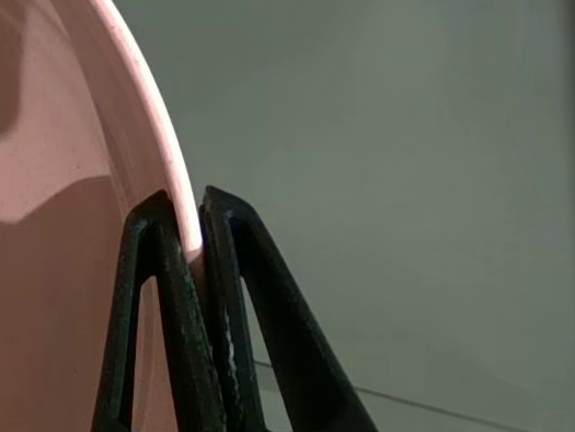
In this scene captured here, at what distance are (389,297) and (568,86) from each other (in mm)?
150

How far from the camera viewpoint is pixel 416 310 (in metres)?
0.413

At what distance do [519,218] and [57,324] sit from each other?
0.258 meters

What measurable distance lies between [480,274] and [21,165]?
0.276 meters

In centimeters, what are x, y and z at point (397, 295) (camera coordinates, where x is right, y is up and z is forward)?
(5.8, -4.5, 41.7)

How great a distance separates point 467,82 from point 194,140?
0.630ft

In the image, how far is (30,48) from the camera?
0.482 ft

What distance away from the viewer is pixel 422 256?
1.306ft

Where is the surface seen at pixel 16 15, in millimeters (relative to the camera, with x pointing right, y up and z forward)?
(-57, 42, 145)

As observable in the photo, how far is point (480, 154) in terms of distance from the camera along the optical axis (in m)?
0.359

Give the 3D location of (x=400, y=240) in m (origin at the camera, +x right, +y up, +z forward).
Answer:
(0.058, -0.014, 0.404)

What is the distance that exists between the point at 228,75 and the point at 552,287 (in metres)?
0.213

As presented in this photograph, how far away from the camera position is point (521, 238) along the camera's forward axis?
1.184 feet

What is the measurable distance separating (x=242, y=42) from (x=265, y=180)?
0.084 metres

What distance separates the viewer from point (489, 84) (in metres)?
0.345

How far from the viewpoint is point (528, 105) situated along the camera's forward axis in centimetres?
33.8

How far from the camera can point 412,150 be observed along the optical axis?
1.248ft

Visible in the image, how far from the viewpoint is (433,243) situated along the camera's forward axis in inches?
15.42
